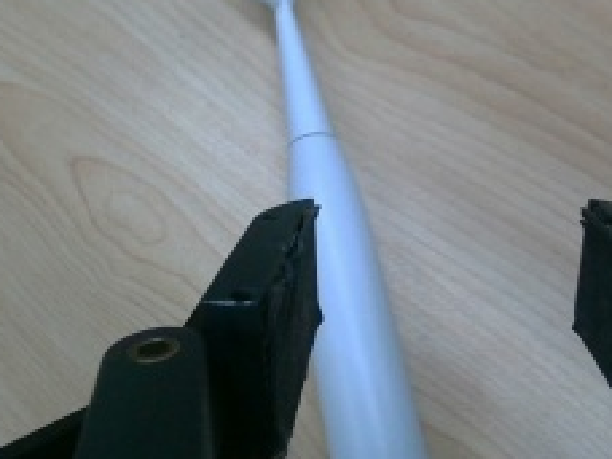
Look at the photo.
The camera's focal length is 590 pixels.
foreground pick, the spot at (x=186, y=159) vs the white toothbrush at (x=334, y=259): The white toothbrush at (x=334, y=259).
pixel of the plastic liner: Not in frame.
